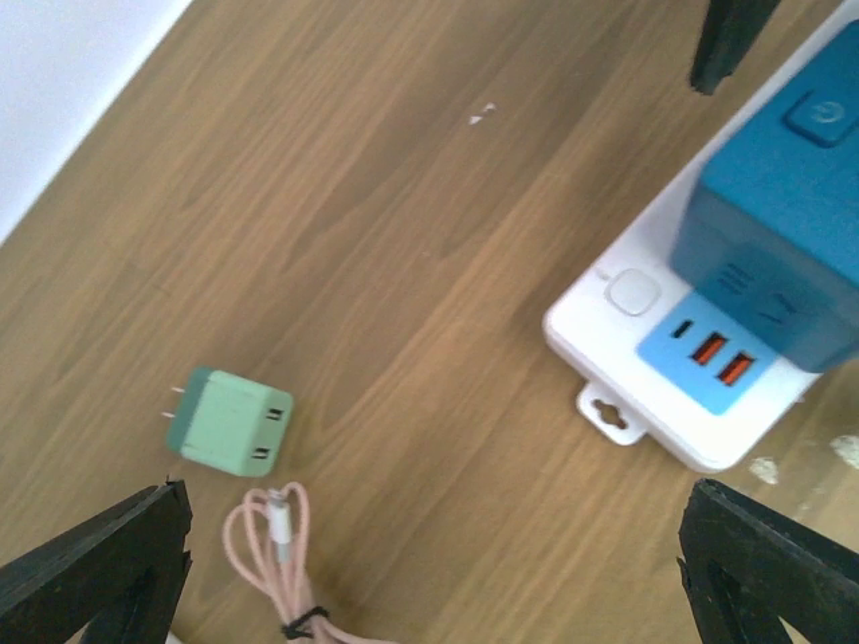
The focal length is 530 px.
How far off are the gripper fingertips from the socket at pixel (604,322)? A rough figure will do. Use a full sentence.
The distance separating the socket at pixel (604,322) from the fingertips is 5 in.
